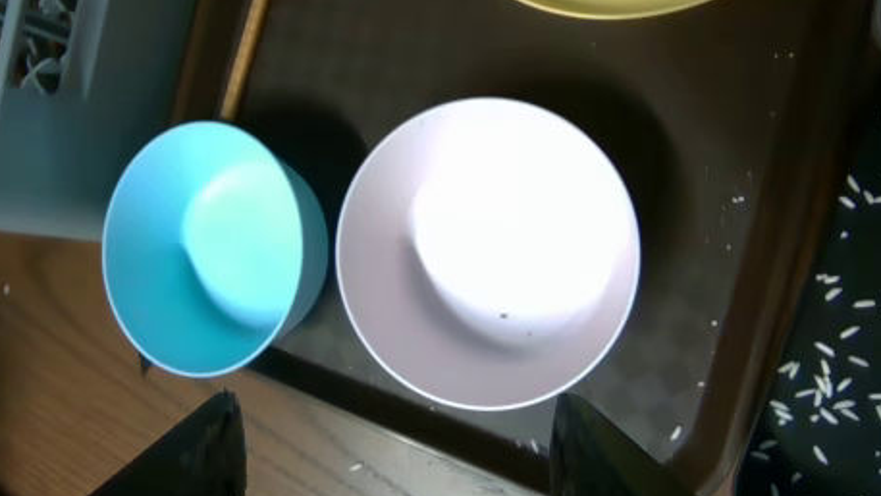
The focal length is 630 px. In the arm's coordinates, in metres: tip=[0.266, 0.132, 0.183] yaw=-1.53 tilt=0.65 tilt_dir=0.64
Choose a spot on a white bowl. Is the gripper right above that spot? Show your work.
White bowl: at (486, 246)
Spot straight below the gripper: (560, 340)
Offset right in the picture ≈ -0.033 m
Offset up in the picture ≈ 0.039 m
Picture right, in the arm's axes = (cos(yaw), sin(yaw)) = (cos(-1.53), sin(-1.53)) = (0.041, -0.999)
Picture up, in the arm's axes = (-sin(yaw), cos(yaw)) = (0.999, 0.041)
Move = offset right × picture right + offset up × picture up = -0.033 × (0.041, -0.999) + 0.039 × (0.999, 0.041) = (0.038, 0.035) m
Target = tip + move = (0.266, 0.132) + (0.038, 0.035) = (0.304, 0.167) m
Length of the move = √(0.038² + 0.035²) = 0.052 m
Lined up (within 0.02 m)? 0.052 ≥ 0.02, so no
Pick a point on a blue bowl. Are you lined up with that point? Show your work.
Blue bowl: at (213, 222)
Spot straight below the gripper: (560, 340)
Offset right in the picture ≈ -0.188 m
Offset up in the picture ≈ 0.055 m
Picture right, in the arm's axes = (cos(yaw), sin(yaw)) = (cos(-1.53), sin(-1.53)) = (0.041, -0.999)
Picture up, in the arm's axes = (-sin(yaw), cos(yaw)) = (0.999, 0.041)
Move = offset right × picture right + offset up × picture up = -0.188 × (0.041, -0.999) + 0.055 × (0.999, 0.041) = (0.047, 0.190) m
Target = tip + move = (0.266, 0.132) + (0.047, 0.190) = (0.313, 0.322) m
Length of the move = √(0.047² + 0.190²) = 0.196 m
Lined up (within 0.02 m)? 0.196 ≥ 0.02, so no
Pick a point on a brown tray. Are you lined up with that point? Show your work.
Brown tray: at (710, 91)
Spot straight below the gripper: (560, 340)
Offset right in the picture ≈ 0.060 m
Offset up in the picture ≈ 0.102 m
Picture right, in the arm's axes = (cos(yaw), sin(yaw)) = (cos(-1.53), sin(-1.53)) = (0.041, -0.999)
Picture up, in the arm's axes = (-sin(yaw), cos(yaw)) = (0.999, 0.041)
Move = offset right × picture right + offset up × picture up = 0.060 × (0.041, -0.999) + 0.102 × (0.999, 0.041) = (0.104, -0.056) m
Target = tip + move = (0.266, 0.132) + (0.104, -0.056) = (0.370, 0.076) m
Length of the move = √(0.104² + (-0.056)²) = 0.118 m
Lined up (within 0.02 m)? 0.118 ≥ 0.02, so no
